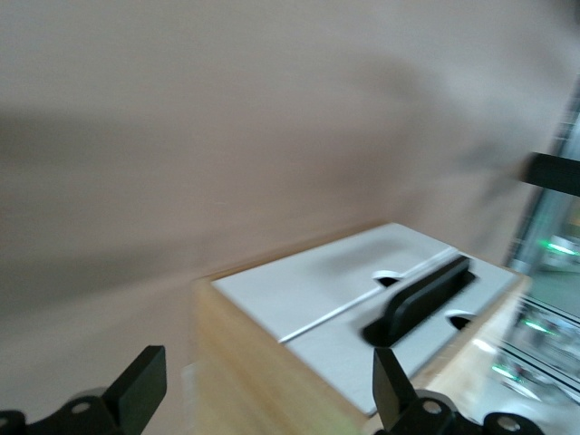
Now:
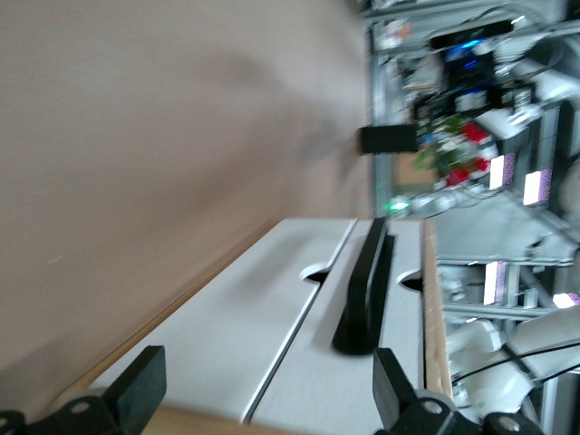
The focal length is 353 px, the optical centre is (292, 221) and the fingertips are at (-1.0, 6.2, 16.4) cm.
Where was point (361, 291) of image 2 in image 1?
[397, 303]
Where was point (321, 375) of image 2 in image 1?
[342, 343]
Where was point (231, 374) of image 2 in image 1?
[288, 314]
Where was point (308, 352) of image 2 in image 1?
[343, 326]
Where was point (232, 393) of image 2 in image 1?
[283, 325]
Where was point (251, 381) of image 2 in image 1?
[297, 324]
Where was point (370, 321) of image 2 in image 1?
[395, 328]
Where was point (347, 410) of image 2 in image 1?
[343, 369]
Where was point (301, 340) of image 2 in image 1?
[344, 317]
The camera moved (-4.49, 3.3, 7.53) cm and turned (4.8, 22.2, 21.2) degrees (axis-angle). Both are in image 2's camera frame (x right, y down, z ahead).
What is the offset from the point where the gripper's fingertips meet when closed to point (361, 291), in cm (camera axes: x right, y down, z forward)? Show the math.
In image 1: (397, 303)
Lens distortion: small
With the camera's turn undone = (397, 303) rotated by (-4.8, -22.2, -21.2) degrees = (288, 312)
Disparity in x = 288 - 361 = -73 px
Pixels from centre = 288 - 292 = -4 px
Depth = (focal length · move right - pixels from centre · move ahead) / disparity = (353 · (-4.49) - (-4) · 7.53) / (-73) = (-1584.97 - (-30.12)) / (-73) = -1554.85 / (-73) = 21.3 cm
Right of the camera = (x - centre x) · depth / focal length = (361 - 292) · 21.3 / 353 = 4.2 cm
Down from the camera = (y - centre y) · depth / focal length = (291 - 221) · 21.3 / 353 = 4.2 cm
Offset = (right, down, depth) - fingertips = (4.2, 4.2, 21.3) - (-1.0, 6.2, 16.4) = (5.2, -2.0, 4.9) cm
Between the fingers? no
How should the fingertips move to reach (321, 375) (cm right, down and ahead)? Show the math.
In image 1: (342, 343)
Lens distortion: small
With the camera's turn undone = (342, 343) rotated by (-4.8, -22.2, -21.2) degrees = (254, 374)
Disparity in x = 254 - 321 = -67 px
Pixels from centre = 254 - 292 = -38 px
Depth = (focal length · move right - pixels from centre · move ahead) / disparity = (353 · (-4.49) - (-38) · 7.53) / (-67) = (-1584.97 - (-286.14)) / (-67) = -1298.83 / (-67) = 19.4 cm
Right of the camera = (x - centre x) · depth / focal length = (321 - 292) · 19.4 / 353 = 1.6 cm
Down from the camera = (y - centre y) · depth / focal length = (375 - 221) · 19.4 / 353 = 8.5 cm
Offset = (right, down, depth) - fingertips = (1.6, 8.5, 19.4) - (-1.0, 6.2, 16.4) = (2.6, 2.3, 3.0) cm
Between the fingers? no
